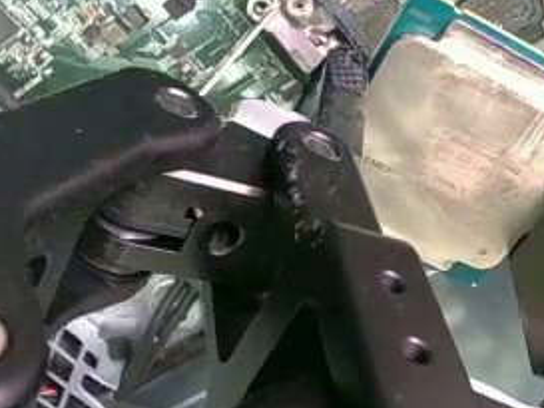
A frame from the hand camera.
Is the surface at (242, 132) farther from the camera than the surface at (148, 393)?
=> no
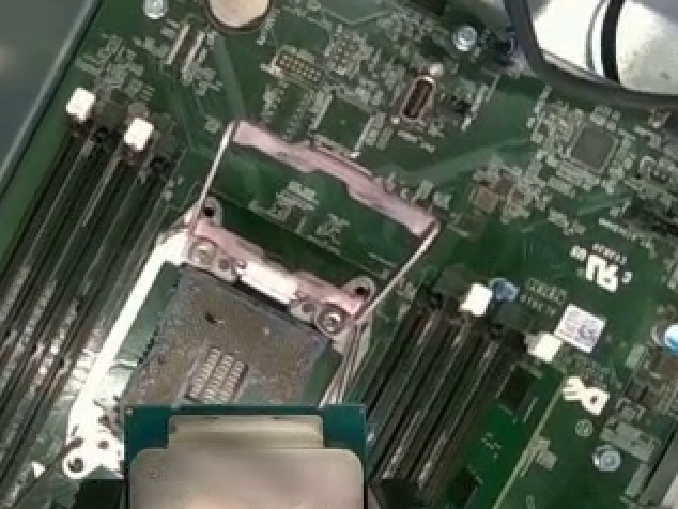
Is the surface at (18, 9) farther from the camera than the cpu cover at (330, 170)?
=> no
